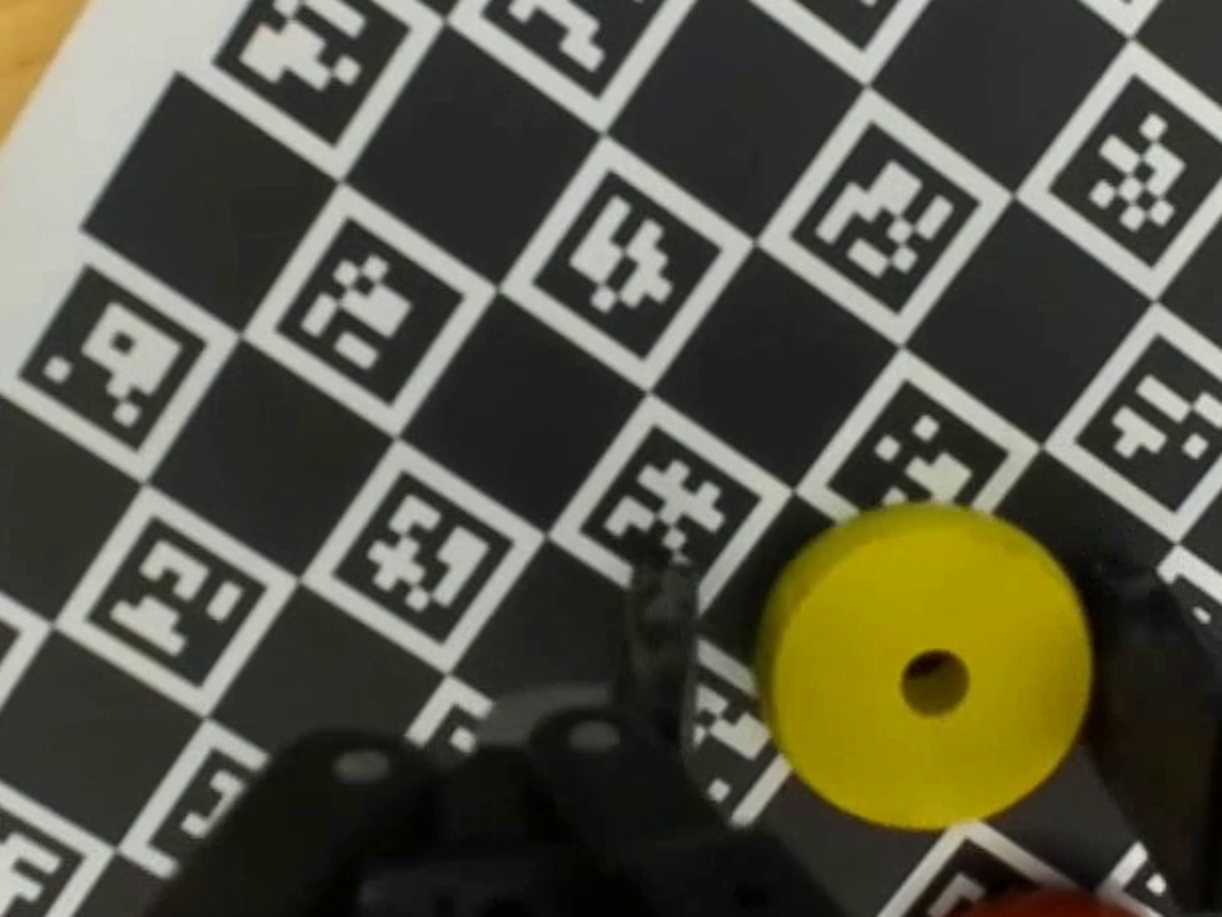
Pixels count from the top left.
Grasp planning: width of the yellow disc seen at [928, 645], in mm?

Approximately 35mm

